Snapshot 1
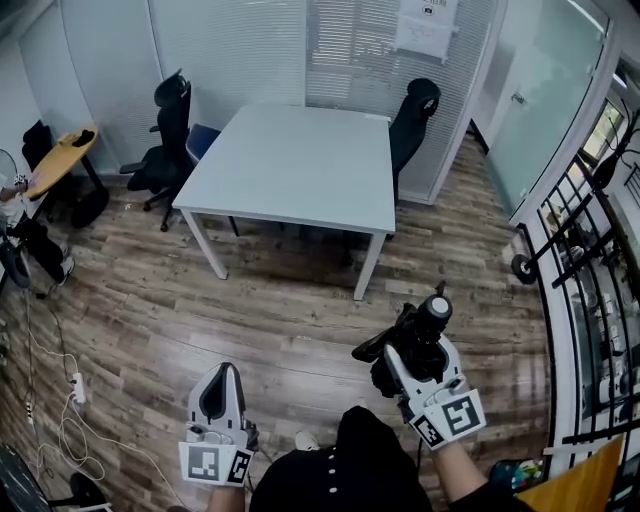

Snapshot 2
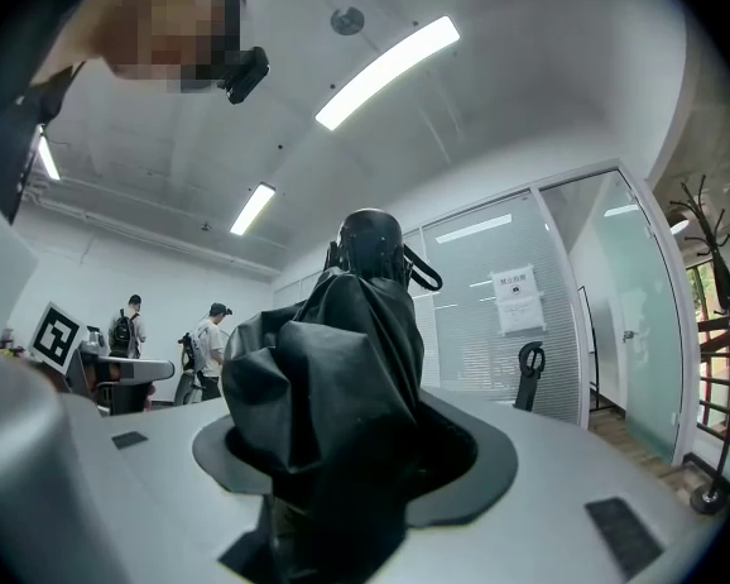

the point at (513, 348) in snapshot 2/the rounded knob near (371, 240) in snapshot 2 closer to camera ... the rounded knob near (371, 240) in snapshot 2
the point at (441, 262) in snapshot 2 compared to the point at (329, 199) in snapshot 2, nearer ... the point at (441, 262) in snapshot 2
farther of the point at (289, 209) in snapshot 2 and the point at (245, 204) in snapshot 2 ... the point at (289, 209) in snapshot 2
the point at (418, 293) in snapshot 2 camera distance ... 1.78 metres
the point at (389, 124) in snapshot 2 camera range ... 1.87 metres
